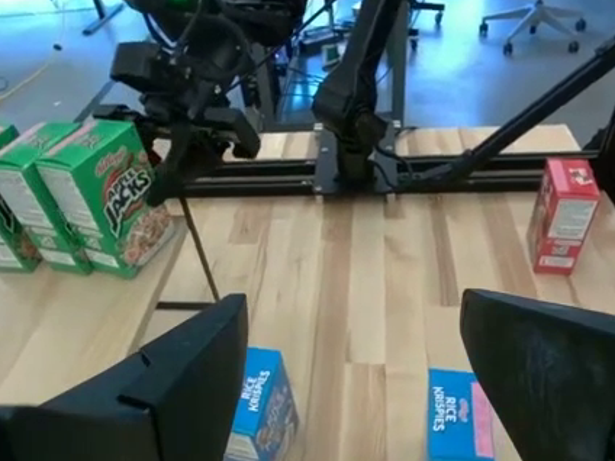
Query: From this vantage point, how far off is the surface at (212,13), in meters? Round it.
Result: 0.45 meters
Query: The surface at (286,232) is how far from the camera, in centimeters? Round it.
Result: 68 centimeters
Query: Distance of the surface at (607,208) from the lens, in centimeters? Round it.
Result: 65 centimeters
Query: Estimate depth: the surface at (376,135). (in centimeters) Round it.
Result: 66 centimeters
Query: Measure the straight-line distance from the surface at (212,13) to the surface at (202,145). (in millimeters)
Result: 129 millimeters
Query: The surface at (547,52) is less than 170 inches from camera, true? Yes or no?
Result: yes
